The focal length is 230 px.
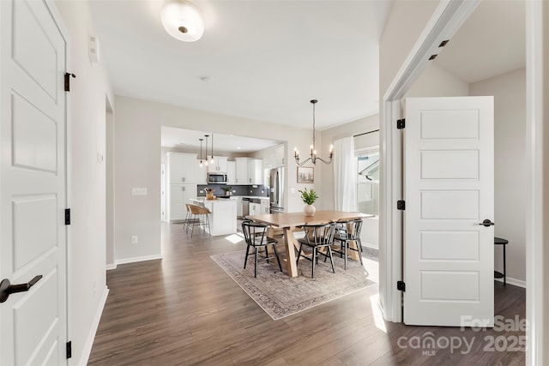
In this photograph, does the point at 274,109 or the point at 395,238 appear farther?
the point at 274,109

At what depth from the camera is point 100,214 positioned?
252cm

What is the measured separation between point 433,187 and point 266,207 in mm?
5951

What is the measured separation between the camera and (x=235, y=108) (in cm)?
443

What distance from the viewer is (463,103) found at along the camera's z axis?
6.82ft

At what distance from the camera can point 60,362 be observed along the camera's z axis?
1.28m

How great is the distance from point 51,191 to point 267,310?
2.02 m

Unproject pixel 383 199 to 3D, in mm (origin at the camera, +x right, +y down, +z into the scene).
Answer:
(1057, 159, 2277)

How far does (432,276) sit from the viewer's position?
83.0 inches

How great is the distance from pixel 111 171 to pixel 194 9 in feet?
9.19

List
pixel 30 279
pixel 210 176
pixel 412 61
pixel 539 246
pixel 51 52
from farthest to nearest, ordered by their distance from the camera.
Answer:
pixel 210 176, pixel 412 61, pixel 51 52, pixel 30 279, pixel 539 246

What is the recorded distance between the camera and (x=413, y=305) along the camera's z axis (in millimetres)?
2121

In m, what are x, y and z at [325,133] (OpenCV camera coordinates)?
(1.32, -1.29, 6.04)

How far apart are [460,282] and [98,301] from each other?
134 inches

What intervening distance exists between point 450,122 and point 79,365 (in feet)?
11.2

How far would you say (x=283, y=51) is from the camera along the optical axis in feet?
8.48

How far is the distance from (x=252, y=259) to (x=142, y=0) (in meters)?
3.52

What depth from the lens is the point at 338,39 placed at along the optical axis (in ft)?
7.80

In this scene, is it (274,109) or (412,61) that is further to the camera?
(274,109)

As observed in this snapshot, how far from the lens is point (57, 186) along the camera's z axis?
125 centimetres

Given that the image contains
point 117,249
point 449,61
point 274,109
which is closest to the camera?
point 449,61

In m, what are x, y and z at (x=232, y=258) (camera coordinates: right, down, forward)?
(-0.73, 1.30, 4.03)

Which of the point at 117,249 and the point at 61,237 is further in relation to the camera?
the point at 117,249
